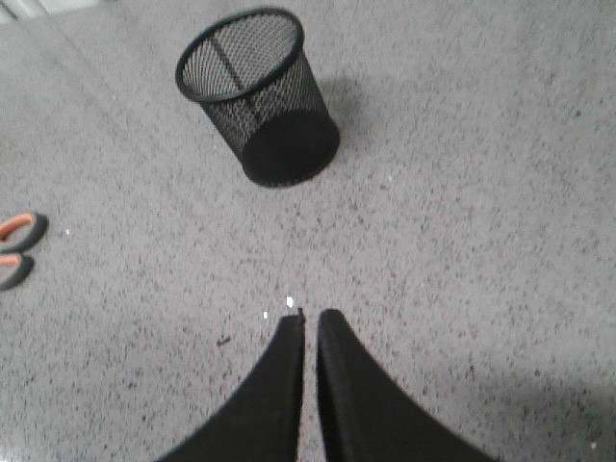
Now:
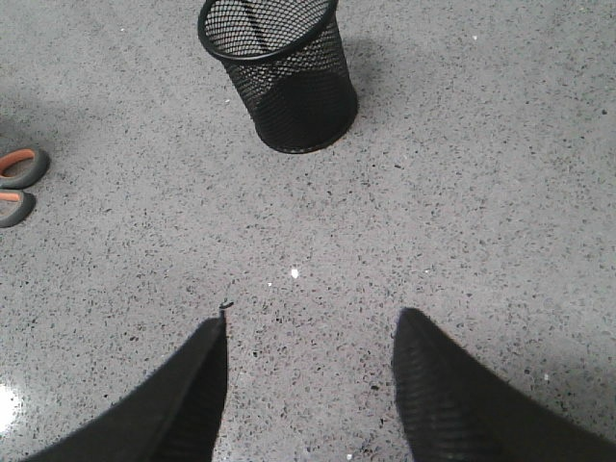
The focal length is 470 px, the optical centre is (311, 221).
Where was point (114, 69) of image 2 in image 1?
[107, 133]
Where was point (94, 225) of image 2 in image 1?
[91, 278]
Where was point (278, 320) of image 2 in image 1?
hidden
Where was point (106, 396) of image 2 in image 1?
[106, 446]
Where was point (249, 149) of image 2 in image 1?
[238, 189]
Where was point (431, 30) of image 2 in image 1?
[403, 62]
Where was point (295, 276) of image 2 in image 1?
[291, 304]
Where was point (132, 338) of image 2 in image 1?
[130, 385]
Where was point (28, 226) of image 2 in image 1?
[26, 287]
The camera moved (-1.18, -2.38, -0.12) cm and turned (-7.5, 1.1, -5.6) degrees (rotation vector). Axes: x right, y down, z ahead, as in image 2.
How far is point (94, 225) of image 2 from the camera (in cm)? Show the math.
Same point in image 1: (91, 278)
Lens distortion: small
Without the rotation = (91, 278) rotated by (7.5, -1.1, 5.6) degrees = (79, 194)
Parallax in y = 194 - 225 = -31 px
Pixels from centre = 194 - 221 = -27 px
Depth = (focal length * move down - pixels from centre * move ahead) / parallax = (470 * (-2.38) - (-27) * (-0.12)) / (-31) = (-1118.6 - 3.24) / (-31) = -1121.84 / (-31) = 36.2 cm
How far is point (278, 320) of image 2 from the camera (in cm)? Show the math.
Same point in image 1: hidden, so can't triangulate
Depth by eye ≈ 29.3 cm
